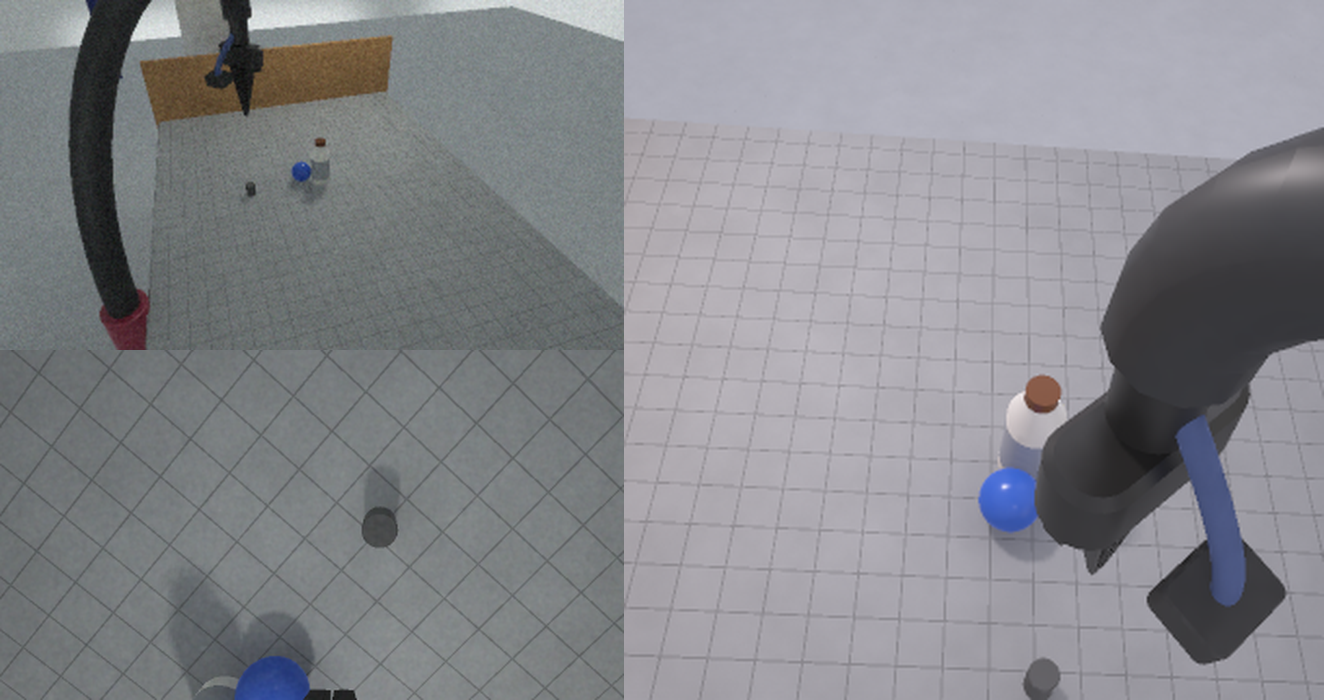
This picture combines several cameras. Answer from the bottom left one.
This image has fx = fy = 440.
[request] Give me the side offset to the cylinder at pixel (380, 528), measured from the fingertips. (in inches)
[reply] Best guess: 0.5 in to the right.
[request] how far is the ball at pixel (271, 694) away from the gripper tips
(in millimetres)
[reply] Close to 228 mm.
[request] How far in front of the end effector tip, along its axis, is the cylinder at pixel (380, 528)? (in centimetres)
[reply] Approximately 20.5 cm.
